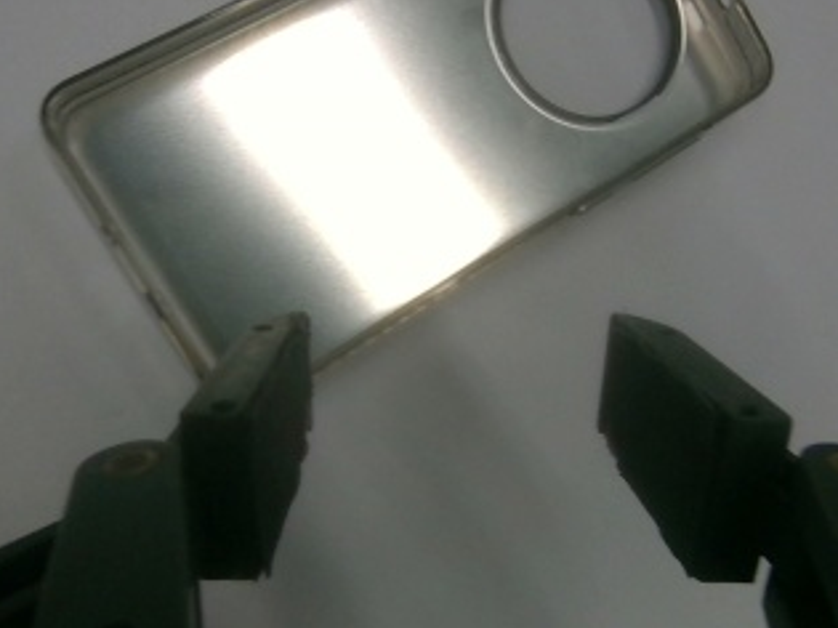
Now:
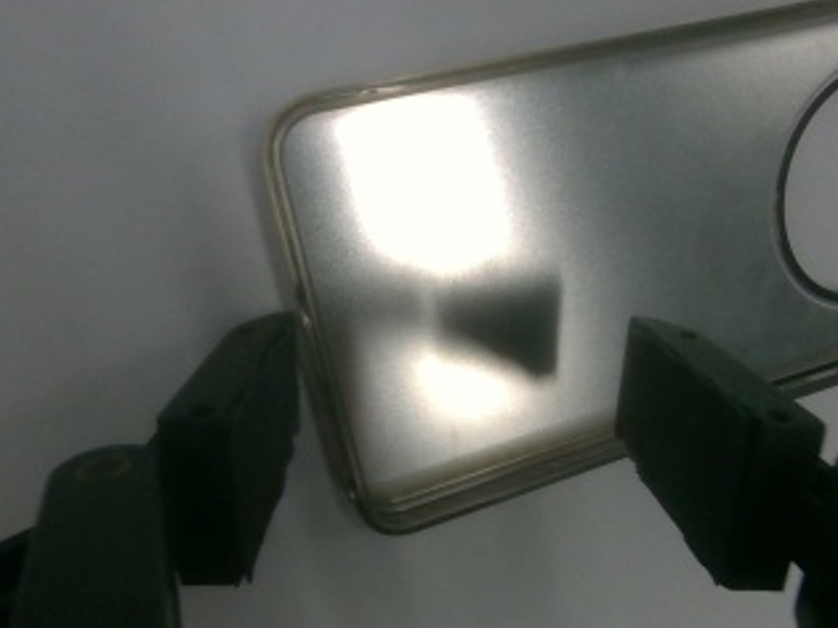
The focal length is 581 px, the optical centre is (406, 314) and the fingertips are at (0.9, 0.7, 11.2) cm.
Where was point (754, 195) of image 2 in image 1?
[478, 63]
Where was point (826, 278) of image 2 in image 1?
[587, 107]
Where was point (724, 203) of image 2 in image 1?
[454, 73]
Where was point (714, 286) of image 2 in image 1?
[483, 141]
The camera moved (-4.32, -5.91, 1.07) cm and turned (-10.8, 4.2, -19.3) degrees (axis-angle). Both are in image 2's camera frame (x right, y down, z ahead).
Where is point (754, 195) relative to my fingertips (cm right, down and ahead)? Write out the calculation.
In image 1: (478, 63)
Lens distortion: small
With the camera's turn undone = (478, 63) rotated by (10.8, -4.2, 19.3) degrees = (546, -38)
Parallax in y = -38 - 195 = -233 px
Pixels from centre = -38 - 314 = -352 px
Depth = (focal length * move down - pixels from centre * move ahead) / parallax = (581 * (-5.91) - (-352) * 1.07) / (-233) = (-3433.71 - (-376.64)) / (-233) = -3057.07 / (-233) = 13.1 cm
Right of the camera = (x - centre x) * depth / focal length = (754 - 406) * 13.1 / 581 = 7.8 cm
Down from the camera = (y - centre y) * depth / focal length = (195 - 314) * 13.1 / 581 = -2.7 cm
From the fingertips = (right, down, depth) - fingertips = (7.8, -2.7, 13.1) - (0.9, 0.7, 11.2) = (6.9, -3.4, 1.9) cm
Between the fingers? no
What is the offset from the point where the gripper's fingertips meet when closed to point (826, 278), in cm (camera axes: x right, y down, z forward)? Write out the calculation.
In image 1: (587, 107)
Lens distortion: small
With the camera's turn undone = (587, 107) rotated by (10.8, -4.2, 19.3) degrees = (634, 54)
Parallax in y = 54 - 278 = -224 px
Pixels from centre = 54 - 314 = -260 px
Depth = (focal length * move down - pixels from centre * move ahead) / parallax = (581 * (-5.91) - (-260) * 1.07) / (-224) = (-3433.71 - (-278.2)) / (-224) = -3155.51 / (-224) = 14.1 cm
Right of the camera = (x - centre x) * depth / focal length = (826 - 406) * 14.1 / 581 = 10.2 cm
Down from the camera = (y - centre y) * depth / focal length = (278 - 314) * 14.1 / 581 = -0.9 cm
From the fingertips = (right, down, depth) - fingertips = (10.2, -0.9, 14.1) - (0.9, 0.7, 11.2) = (9.3, -1.6, 2.9) cm
Between the fingers? no
